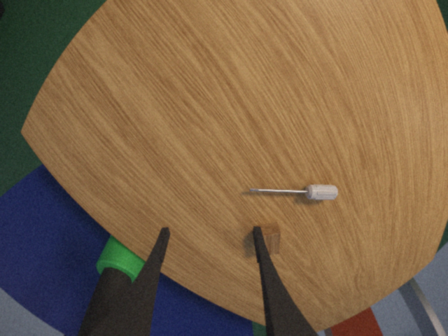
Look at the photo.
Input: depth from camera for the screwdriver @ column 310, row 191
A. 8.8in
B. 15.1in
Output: A.
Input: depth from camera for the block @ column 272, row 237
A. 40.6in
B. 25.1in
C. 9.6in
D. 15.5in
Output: C.
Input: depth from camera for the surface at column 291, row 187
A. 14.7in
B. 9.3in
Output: B.
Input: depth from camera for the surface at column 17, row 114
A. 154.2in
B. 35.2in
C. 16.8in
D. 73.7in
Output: B.
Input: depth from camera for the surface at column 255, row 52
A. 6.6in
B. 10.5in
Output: A.
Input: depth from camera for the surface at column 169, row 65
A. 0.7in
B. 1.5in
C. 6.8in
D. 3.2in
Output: C.
